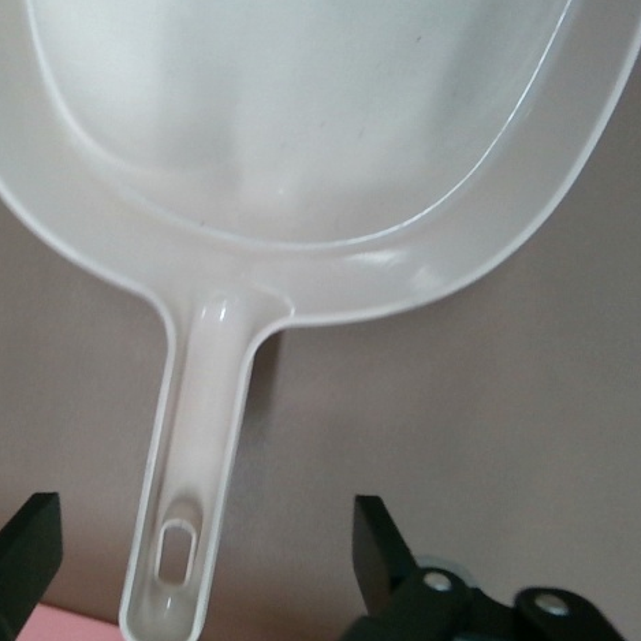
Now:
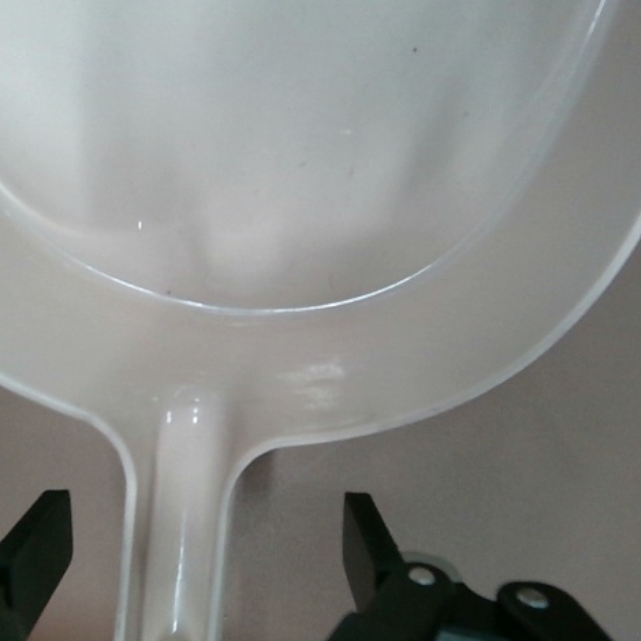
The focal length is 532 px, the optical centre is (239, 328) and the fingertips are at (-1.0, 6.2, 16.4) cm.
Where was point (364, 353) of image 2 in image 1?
[359, 275]
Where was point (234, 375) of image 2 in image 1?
[254, 282]
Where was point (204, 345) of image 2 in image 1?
[232, 265]
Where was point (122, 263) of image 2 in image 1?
[167, 196]
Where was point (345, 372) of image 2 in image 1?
[345, 289]
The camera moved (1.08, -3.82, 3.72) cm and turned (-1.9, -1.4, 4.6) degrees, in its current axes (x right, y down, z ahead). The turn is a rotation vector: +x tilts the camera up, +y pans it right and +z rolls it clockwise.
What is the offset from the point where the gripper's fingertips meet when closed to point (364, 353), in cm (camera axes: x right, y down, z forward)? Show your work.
Same point in image 1: (359, 275)
Lens distortion: small
Corrected for the turn = (359, 275) rotated by (1.9, 1.4, -4.6) degrees = (368, 247)
Shift in y = 247 − 353 = -106 px
Pixels from centre = 247 − 328 = -81 px
Depth = (focal length × move down − pixels from centre × move ahead) ÷ shift = (532 × (-3.82) − (-81) × 3.72) ÷ (-106) = (-2032.24 − (-301.32)) ÷ (-106) = -1730.92 ÷ (-106) = 16.3 cm
Right of the camera = (x − centre x) × depth ÷ focal length = (364 − 239) × 16.3 ÷ 532 = 3.8 cm
Down from the camera = (y − centre y) × depth ÷ focal length = (353 − 328) × 16.3 ÷ 532 = 0.8 cm
From the fingertips = (right, down, depth) − fingertips = (3.8, 0.8, 16.3) − (-1.0, 6.2, 16.4) = (4.8, -5.4, -0.1) cm
Between the fingers? no
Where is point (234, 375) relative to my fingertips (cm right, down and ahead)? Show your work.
Same point in image 1: (254, 282)
Lens distortion: small
Corrected for the turn = (254, 282) rotated by (1.9, 1.4, -4.6) degrees = (263, 263)
Shift in y = 263 − 375 = -112 px
Pixels from centre = 263 − 328 = -65 px
Depth = (focal length × move down − pixels from centre × move ahead) ÷ shift = (532 × (-3.82) − (-65) × 3.72) ÷ (-112) = (-2032.24 − (-241.8)) ÷ (-112) = -1790.44 ÷ (-112) = 16.0 cm
Right of the camera = (x − centre x) × depth ÷ focal length = (234 − 239) × 16.0 ÷ 532 = -0.2 cm
Down from the camera = (y − centre y) × depth ÷ focal length = (375 − 328) × 16.0 ÷ 532 = 1.4 cm
From the fingertips = (right, down, depth) − fingertips = (-0.2, 1.4, 16.0) − (-1.0, 6.2, 16.4) = (0.8, -4.8, -0.4) cm
Between the fingers? no
